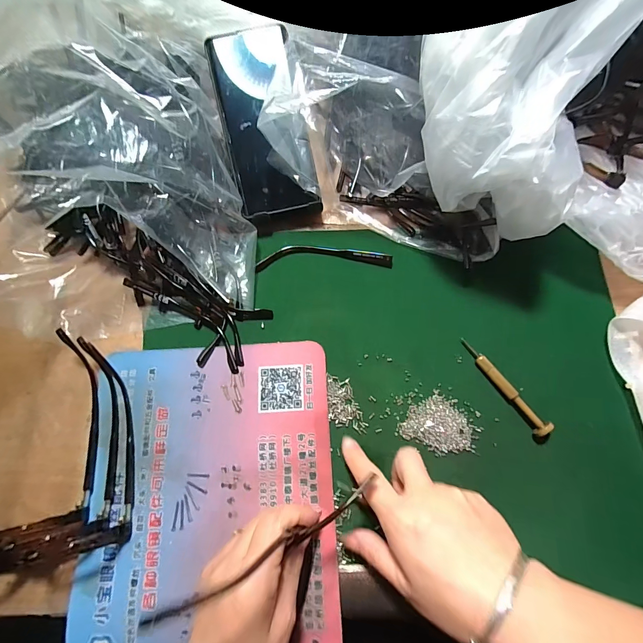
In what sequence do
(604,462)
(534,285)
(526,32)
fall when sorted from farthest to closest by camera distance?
(534,285), (604,462), (526,32)

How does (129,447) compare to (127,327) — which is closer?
(129,447)

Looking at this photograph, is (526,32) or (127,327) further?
(127,327)

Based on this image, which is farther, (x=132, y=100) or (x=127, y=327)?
(x=127, y=327)

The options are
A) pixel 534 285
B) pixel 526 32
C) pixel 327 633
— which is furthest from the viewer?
pixel 534 285

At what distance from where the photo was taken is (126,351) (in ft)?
1.012

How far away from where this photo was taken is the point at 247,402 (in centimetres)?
29.3

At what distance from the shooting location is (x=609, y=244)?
281 millimetres

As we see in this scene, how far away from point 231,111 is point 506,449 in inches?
14.98

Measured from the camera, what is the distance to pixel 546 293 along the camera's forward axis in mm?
310

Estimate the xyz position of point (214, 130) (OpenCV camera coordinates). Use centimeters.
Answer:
(-9.7, -17.3, 31.0)

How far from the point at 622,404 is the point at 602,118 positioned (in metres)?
0.260

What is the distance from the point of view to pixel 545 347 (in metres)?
0.297

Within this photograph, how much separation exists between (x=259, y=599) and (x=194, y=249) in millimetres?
278

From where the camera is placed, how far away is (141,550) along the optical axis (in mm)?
265

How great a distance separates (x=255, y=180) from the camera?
32.5 centimetres

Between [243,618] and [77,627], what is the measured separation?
0.153 meters

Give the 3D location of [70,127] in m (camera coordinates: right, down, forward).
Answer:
(-0.164, -0.127, 0.224)

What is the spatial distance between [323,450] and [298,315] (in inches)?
4.66

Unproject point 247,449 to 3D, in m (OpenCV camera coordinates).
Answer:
(-0.061, 0.105, 0.281)

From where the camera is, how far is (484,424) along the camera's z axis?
284 millimetres

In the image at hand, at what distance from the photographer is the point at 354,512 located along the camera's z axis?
0.269 metres

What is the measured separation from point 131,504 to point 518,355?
342mm
